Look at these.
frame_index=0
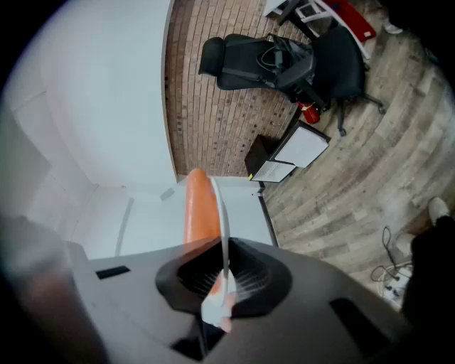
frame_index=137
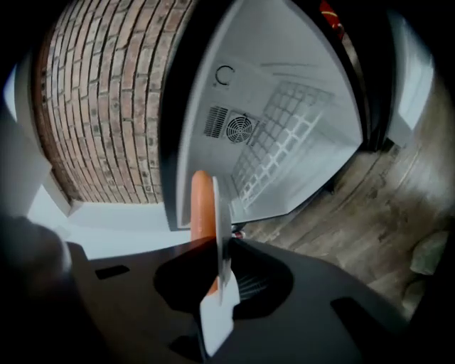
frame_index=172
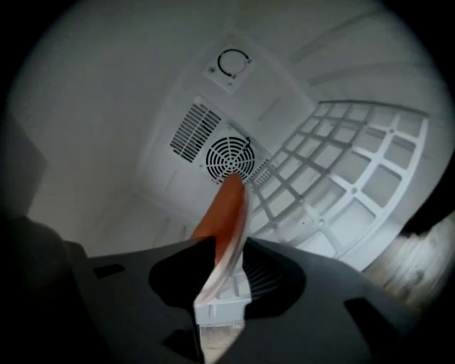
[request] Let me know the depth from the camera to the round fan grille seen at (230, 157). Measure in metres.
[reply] about 0.185 m
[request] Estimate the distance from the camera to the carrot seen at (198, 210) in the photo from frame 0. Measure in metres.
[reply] about 0.114 m
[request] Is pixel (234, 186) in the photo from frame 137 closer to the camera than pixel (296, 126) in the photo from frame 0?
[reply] yes
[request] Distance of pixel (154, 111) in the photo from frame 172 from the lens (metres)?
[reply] about 0.137 m
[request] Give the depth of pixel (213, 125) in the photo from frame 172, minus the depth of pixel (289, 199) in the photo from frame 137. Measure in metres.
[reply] -0.216 m
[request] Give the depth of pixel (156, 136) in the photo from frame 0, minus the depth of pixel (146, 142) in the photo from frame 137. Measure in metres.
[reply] 0.496 m
